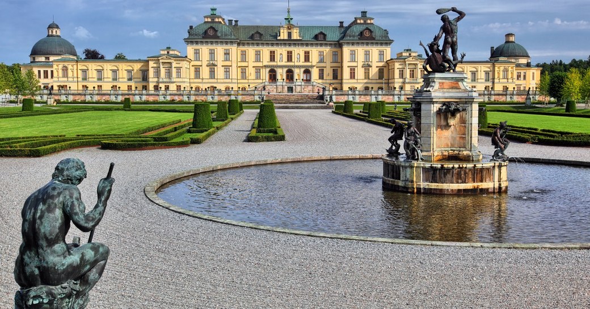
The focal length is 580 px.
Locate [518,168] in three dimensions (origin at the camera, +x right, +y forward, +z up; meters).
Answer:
(6.71, 17.33, -0.41)

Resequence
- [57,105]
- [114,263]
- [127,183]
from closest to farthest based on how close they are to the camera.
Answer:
[114,263]
[127,183]
[57,105]

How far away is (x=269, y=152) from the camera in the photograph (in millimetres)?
20750

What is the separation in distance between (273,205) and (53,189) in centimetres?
783

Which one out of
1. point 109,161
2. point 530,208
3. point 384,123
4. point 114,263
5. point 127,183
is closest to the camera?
point 114,263

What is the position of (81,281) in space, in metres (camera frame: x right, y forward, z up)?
(-1.67, 4.52, -1.00)

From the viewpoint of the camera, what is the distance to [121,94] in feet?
240

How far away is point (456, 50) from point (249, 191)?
20.1ft

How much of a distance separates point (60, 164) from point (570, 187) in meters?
12.7

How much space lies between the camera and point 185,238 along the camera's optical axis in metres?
8.68

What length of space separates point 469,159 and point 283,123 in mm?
22696

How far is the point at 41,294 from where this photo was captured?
4.30 meters

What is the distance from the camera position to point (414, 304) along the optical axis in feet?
19.5

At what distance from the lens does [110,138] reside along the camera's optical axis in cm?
2328

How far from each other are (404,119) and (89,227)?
34537mm

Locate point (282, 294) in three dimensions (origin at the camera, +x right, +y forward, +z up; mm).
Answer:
(-132, 6223, -1513)

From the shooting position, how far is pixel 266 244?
8.32m

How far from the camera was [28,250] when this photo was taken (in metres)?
4.31

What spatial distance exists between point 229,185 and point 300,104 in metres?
51.1

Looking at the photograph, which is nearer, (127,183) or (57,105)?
(127,183)

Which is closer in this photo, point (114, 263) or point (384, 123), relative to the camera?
point (114, 263)

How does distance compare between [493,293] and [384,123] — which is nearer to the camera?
[493,293]

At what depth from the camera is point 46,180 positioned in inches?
565
